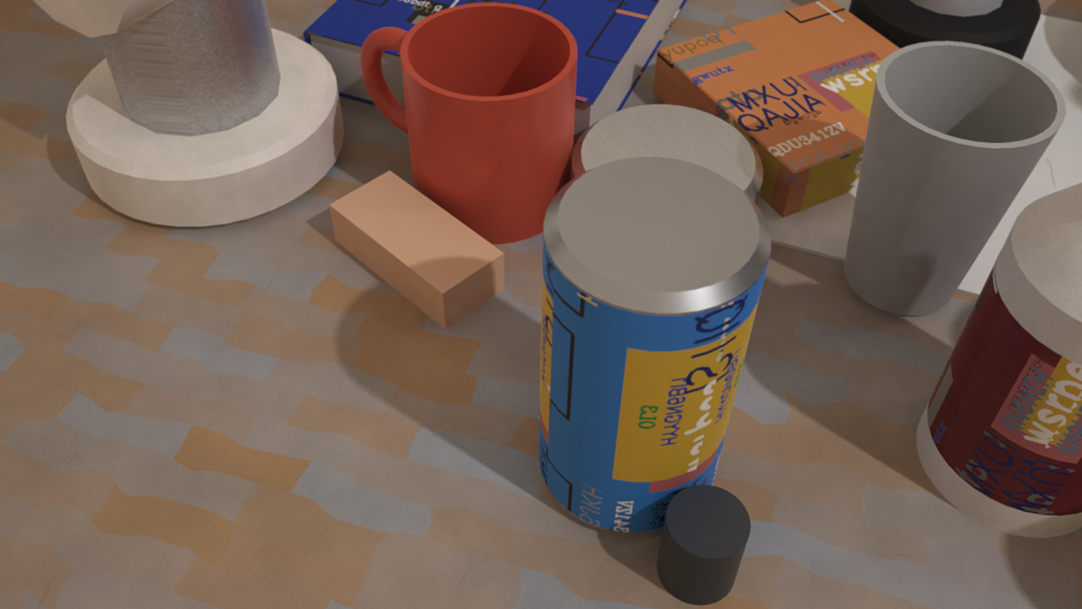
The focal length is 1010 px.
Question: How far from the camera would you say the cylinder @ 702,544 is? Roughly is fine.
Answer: 13 inches.

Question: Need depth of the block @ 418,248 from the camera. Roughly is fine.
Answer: 17 inches.

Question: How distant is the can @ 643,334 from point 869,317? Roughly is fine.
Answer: 8 inches.

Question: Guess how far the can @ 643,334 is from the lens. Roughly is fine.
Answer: 11 inches.

